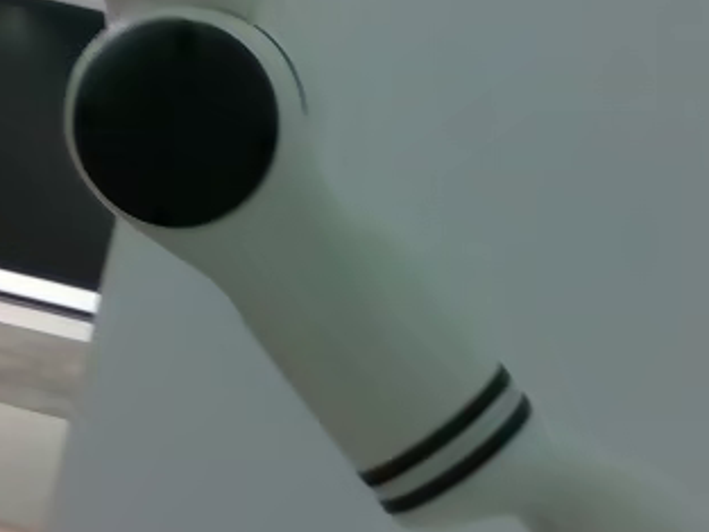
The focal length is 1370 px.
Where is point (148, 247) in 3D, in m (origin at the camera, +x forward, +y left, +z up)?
(0.731, 0.109, 0.010)

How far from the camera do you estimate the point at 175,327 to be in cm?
72.8

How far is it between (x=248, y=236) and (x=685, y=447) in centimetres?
39.2

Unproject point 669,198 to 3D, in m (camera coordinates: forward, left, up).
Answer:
(0.691, -0.160, 0.035)

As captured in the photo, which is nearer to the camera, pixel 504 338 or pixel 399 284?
pixel 399 284

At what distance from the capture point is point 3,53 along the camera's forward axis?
12.866 feet

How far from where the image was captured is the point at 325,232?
1.207 ft

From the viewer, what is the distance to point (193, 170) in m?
0.35

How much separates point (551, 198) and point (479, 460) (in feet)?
1.09

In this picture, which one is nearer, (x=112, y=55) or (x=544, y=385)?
(x=112, y=55)

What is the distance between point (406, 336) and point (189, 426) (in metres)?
0.37

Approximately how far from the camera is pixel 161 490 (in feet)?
2.40

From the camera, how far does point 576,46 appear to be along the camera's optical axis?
70.1 centimetres

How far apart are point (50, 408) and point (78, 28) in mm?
1070

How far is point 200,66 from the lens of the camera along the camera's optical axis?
34.9 cm

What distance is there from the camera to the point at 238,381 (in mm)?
724

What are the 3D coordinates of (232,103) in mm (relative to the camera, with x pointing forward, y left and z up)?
(349, 31, 41)

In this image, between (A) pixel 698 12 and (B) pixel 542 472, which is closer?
(B) pixel 542 472

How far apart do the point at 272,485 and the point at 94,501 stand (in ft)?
0.32

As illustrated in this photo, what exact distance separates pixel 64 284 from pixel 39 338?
0.28 metres

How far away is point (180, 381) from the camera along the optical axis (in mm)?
729
